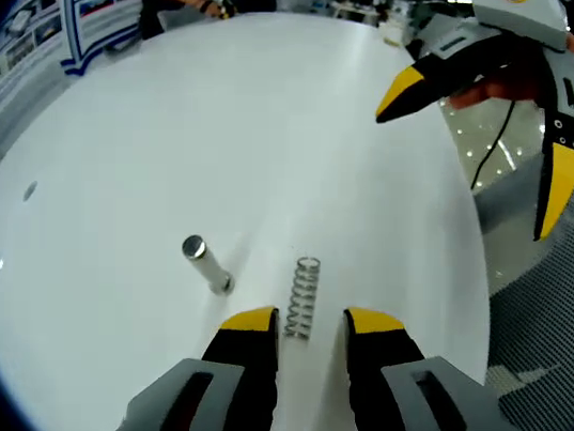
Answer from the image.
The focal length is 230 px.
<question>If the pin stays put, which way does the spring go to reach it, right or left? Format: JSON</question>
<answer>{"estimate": "left"}</answer>
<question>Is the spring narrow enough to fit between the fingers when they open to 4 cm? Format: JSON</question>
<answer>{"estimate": true}</answer>
